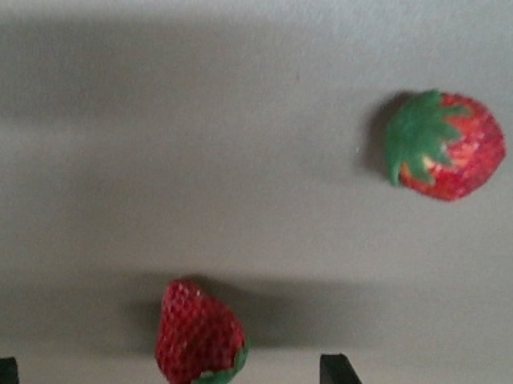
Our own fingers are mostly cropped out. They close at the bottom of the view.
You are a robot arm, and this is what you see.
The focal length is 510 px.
- How would the gripper need to translate, in its own coordinates, for its tips to touch the strawberry near (443, 144), in millimeters? Answer in JSON. Positive means right and down and forward.
- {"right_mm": 73, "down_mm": -72, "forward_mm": -23}
